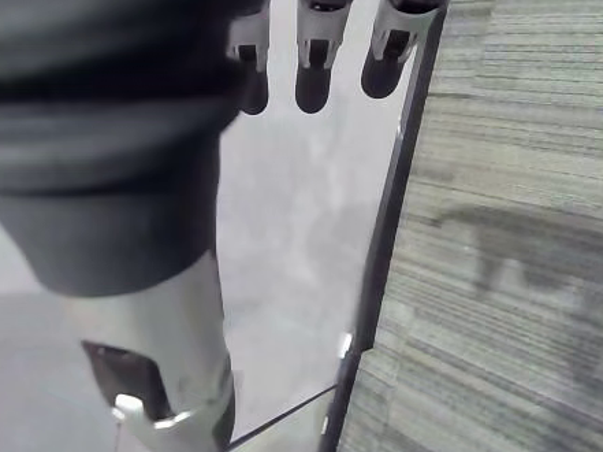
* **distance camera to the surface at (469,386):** 628 millimeters
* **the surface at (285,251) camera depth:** 480 millimeters
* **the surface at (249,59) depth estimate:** 139 millimeters
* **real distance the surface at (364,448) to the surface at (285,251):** 439 millimeters
